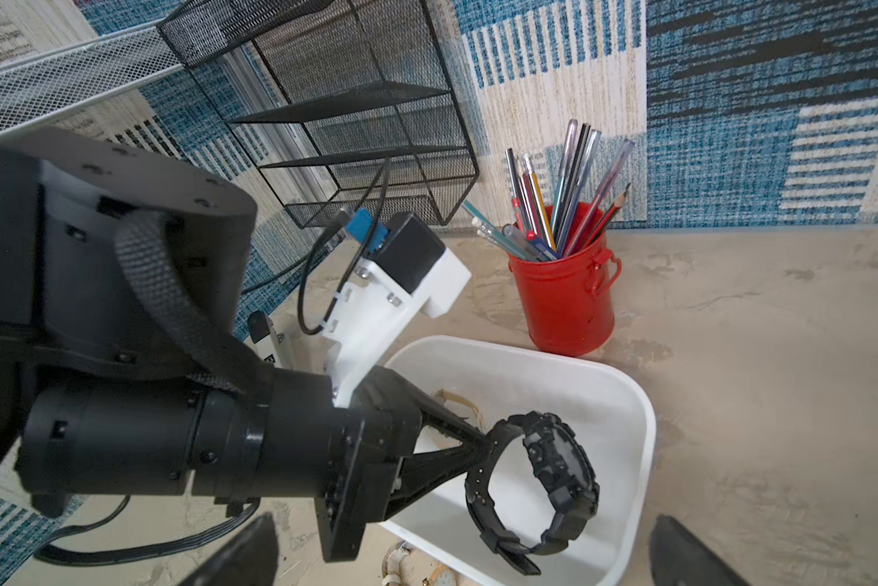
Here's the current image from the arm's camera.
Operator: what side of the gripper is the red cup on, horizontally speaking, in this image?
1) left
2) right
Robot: 2) right
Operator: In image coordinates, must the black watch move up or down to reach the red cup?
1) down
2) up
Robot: 2) up
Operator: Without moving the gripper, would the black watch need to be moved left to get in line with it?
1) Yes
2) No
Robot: 1) Yes
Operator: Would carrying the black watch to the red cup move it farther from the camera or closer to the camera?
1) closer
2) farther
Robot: 2) farther
